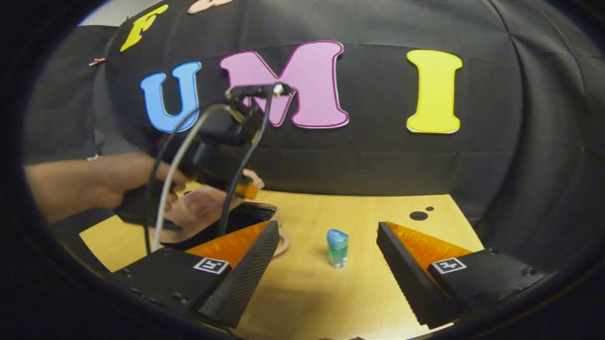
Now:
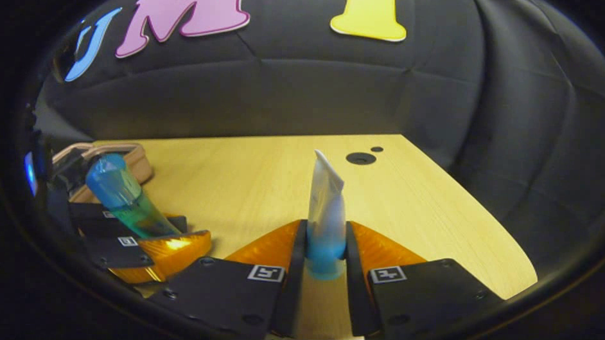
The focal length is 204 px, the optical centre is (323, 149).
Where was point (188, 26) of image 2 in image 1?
[298, 116]
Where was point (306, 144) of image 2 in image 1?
[383, 206]
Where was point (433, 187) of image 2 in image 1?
[460, 239]
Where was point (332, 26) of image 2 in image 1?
[408, 126]
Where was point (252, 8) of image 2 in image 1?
[347, 105]
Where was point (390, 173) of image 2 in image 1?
[437, 227]
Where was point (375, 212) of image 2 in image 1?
hidden
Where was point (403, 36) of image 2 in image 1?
[457, 127]
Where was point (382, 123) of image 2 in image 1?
[436, 189]
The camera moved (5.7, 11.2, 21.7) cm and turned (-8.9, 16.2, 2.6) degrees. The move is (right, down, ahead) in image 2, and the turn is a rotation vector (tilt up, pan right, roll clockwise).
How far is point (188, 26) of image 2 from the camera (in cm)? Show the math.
Match in image 1: (298, 116)
Lens distortion: too large to triangulate
Estimated depth ≈ 27.4 cm
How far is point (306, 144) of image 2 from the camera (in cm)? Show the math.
Match in image 1: (383, 206)
Lens distortion: too large to triangulate
Estimated depth ≈ 43.2 cm
